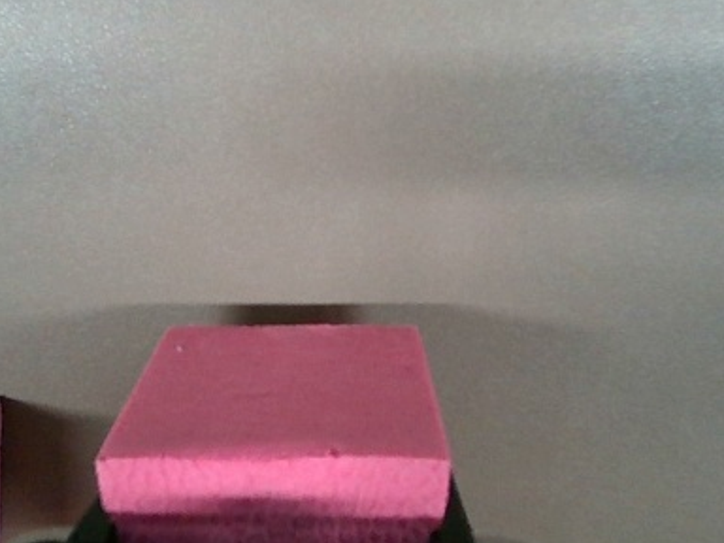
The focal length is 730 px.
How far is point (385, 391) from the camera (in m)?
0.14
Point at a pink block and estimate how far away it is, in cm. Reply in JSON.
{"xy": [276, 459], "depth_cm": 12.1}
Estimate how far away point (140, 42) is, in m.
0.19
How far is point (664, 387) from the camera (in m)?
0.21
